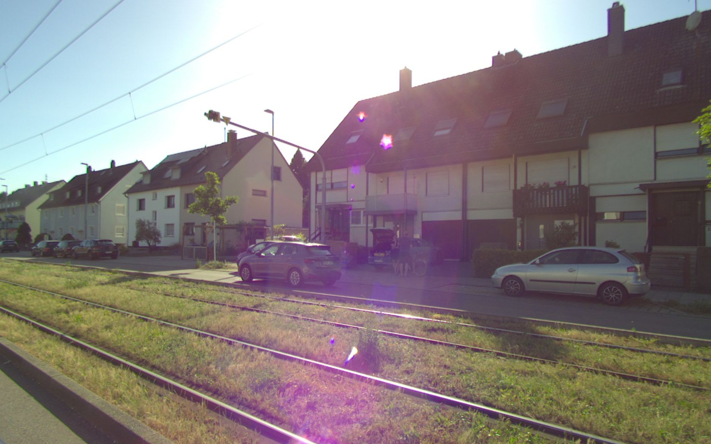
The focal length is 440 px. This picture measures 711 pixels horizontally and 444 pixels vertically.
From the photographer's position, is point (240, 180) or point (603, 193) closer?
point (603, 193)

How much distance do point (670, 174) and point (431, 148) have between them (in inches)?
437

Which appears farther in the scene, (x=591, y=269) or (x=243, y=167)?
(x=243, y=167)

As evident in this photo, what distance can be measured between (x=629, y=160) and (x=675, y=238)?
357 cm

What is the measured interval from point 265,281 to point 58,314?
690 cm

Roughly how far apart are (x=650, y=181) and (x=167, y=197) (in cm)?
4058

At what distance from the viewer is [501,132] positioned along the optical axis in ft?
75.3

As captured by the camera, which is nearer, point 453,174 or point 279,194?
point 453,174

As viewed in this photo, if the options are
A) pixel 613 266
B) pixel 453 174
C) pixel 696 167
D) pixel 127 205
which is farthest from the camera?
pixel 127 205

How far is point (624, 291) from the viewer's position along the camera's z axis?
35.8 feet

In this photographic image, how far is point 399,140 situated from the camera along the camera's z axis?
89.6 feet

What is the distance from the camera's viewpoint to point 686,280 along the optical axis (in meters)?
13.0

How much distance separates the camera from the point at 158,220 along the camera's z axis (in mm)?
45360

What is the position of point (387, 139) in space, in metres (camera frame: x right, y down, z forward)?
(2.06, -5.23, 28.80)

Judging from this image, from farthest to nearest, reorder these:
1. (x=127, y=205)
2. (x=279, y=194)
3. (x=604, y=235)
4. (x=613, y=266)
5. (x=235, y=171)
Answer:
(x=127, y=205), (x=279, y=194), (x=235, y=171), (x=604, y=235), (x=613, y=266)

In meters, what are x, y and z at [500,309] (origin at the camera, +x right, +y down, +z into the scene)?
(3.40, 1.99, 10.46)

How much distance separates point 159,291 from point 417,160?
15.9m

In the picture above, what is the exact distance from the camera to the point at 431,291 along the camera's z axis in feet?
47.4

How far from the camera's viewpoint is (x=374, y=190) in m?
28.0

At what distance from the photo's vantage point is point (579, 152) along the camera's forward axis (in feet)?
67.4

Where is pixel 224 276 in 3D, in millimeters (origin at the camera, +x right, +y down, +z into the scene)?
(-6104, 2473, 20312)

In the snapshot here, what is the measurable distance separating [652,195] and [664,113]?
3309 mm

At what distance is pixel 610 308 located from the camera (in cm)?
1109
